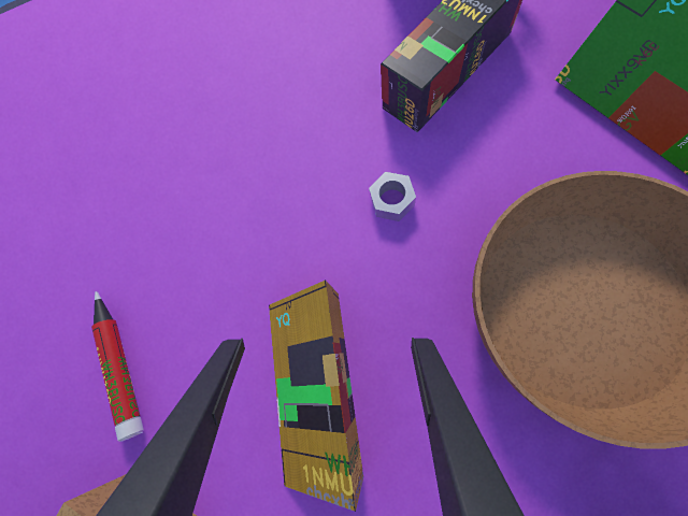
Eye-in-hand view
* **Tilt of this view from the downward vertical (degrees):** 16
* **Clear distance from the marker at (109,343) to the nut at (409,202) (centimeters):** 18
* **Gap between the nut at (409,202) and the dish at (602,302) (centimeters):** 5
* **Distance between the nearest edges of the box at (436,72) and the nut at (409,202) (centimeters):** 4
